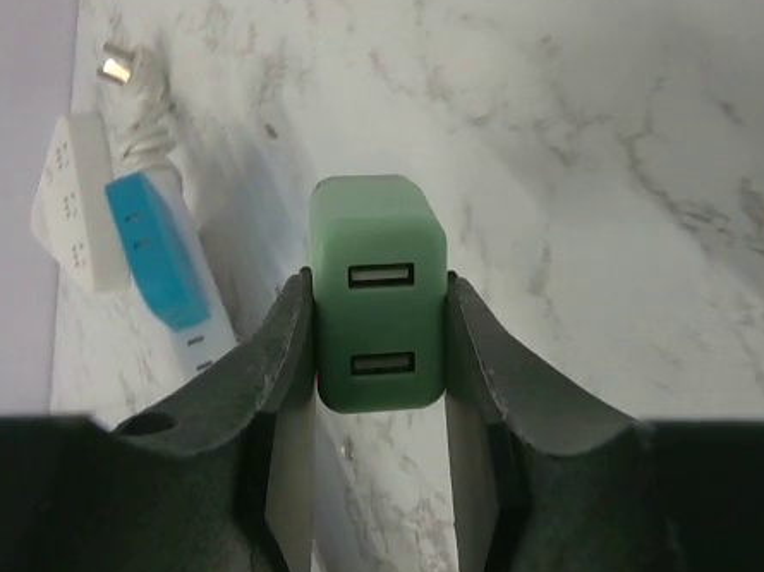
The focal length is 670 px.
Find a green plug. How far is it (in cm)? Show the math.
Position in the image: (376, 234)
Edges: (315, 295), (446, 291)
Size in the image = √((446 - 315)² + (295 - 291)²) = 131 px
Actual size ≈ 2.5 cm
Depth = focal length · actual size / size in the image = 670 · 2.5 / 131 = 12.8 cm
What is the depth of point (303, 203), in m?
0.31
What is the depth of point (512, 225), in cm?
20.7
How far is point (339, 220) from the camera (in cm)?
12.9
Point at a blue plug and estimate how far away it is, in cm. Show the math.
Position in the image: (155, 251)
Edges: (126, 175), (186, 327)
Size in the image = √((186 - 126)² + (327 - 175)²) = 163 px
Actual size ≈ 7.0 cm
Depth = focal length · actual size / size in the image = 670 · 7.0 / 163 = 28.8 cm
